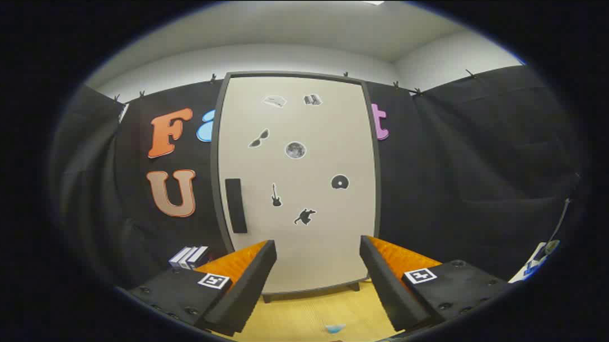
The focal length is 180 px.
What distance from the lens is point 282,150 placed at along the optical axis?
40.6cm

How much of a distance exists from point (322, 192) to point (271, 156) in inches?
5.97

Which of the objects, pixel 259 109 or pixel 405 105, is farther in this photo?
pixel 405 105

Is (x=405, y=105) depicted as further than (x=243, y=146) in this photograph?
Yes

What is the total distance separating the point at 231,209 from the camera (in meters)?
0.35

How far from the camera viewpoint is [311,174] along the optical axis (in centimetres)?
42.0

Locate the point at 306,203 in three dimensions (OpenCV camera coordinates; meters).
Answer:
(0.004, 0.085, 0.416)

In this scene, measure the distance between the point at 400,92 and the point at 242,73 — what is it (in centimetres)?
121.7

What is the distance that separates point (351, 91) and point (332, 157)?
0.23 m

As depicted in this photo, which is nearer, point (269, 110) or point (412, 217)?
point (269, 110)

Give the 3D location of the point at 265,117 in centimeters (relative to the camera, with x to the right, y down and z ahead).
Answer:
(-9.0, -14.2, 40.1)

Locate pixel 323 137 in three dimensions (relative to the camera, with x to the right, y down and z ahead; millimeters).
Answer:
(45, -93, 430)

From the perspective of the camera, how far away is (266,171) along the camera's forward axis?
15.62 inches

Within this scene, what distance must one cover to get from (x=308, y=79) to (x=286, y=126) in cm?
17.2

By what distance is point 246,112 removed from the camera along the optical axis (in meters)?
0.39

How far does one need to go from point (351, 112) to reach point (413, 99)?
3.657 feet

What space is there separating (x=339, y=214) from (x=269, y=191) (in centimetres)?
18.2

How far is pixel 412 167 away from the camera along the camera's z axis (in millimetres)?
1087

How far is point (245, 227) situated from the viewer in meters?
0.36

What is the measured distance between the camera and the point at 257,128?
1.297 ft

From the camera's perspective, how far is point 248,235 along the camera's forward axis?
377 millimetres
